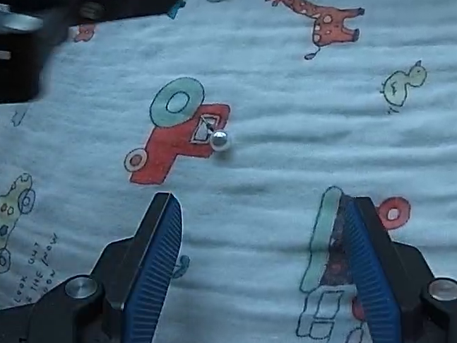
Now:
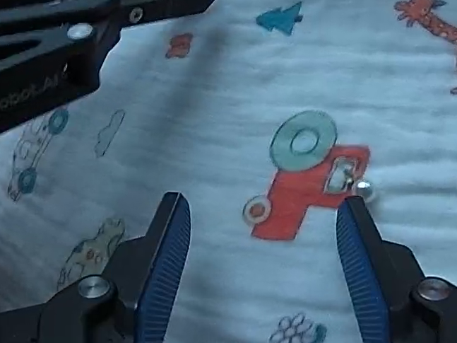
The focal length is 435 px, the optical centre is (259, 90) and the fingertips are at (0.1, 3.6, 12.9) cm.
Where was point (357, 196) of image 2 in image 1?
[209, 140]
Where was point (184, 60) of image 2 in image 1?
[87, 43]
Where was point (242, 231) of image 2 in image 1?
[123, 178]
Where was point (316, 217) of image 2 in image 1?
[183, 164]
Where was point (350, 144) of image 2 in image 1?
[214, 103]
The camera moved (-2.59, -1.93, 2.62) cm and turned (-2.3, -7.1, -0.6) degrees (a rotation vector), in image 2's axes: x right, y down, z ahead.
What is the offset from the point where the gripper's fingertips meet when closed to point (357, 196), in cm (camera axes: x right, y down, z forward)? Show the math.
Match in image 1: (209, 140)
Lens distortion: small
Without the rotation = (209, 140) rotated by (2.3, 7.1, 0.6) degrees = (263, 122)
Disparity in x = 263 - 357 = -94 px
Pixels from centre = 263 - 259 = 4 px
Depth = (focal length × move right - pixels from centre × move ahead) / disparity = (435 × (-2.59) - 4 × 2.62) / (-94) = (-1126.65 - 10.48) / (-94) = -1137.13 / (-94) = 12.1 cm
Right of the camera = (x - centre x) × depth / focal length = (357 - 259) × 12.1 / 435 = 2.7 cm
Down from the camera = (y - centre y) × depth / focal length = (196 - 90) × 12.1 / 435 = 2.9 cm
From the fingertips = (right, down, depth) - fingertips = (2.7, 2.9, 12.1) - (0.1, 3.6, 12.9) = (2.6, -0.7, -0.8) cm
Between the fingers? maybe
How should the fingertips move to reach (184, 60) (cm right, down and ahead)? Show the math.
Match in image 1: (87, 43)
Lens distortion: too large to triangulate
Depth by eye ≈ 18.0 cm
Right of the camera = (x - centre x) × depth / focal length = (184 - 259) × 18.0 / 435 = -3.1 cm
Down from the camera = (y - centre y) × depth / focal length = (60 - 90) × 18.0 / 435 = -1.2 cm
From the fingertips = (right, down, depth) - fingertips = (-3.1, -1.2, 18.0) - (0.1, 3.6, 12.9) = (-3.2, -4.8, 5.1) cm
Between the fingers? no
